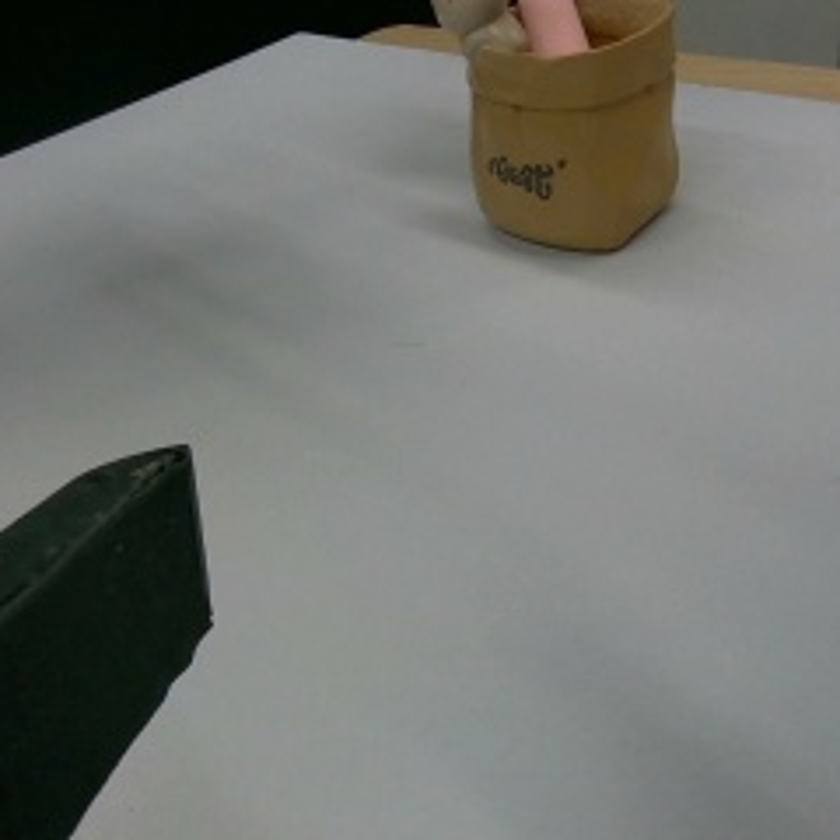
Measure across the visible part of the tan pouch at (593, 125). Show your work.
Physical span: about 7.4 cm
Opposite edges: (475, 129), (671, 123)
Span in the image = sqrt((671 - 475)^2 + (129 - 123)^2) = 196 px
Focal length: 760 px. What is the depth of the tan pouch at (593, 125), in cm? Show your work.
Distance = focal length * physical span / span in the image = 760 * 7.4 / 196 = 28.7 cm
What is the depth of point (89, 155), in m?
0.502
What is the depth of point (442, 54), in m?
0.538
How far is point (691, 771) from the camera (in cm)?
14.8
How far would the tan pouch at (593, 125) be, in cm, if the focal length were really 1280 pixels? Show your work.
Distance = focal length * physical span / span in the image = 1280 * 7.4 / 196 = 48.3 cm
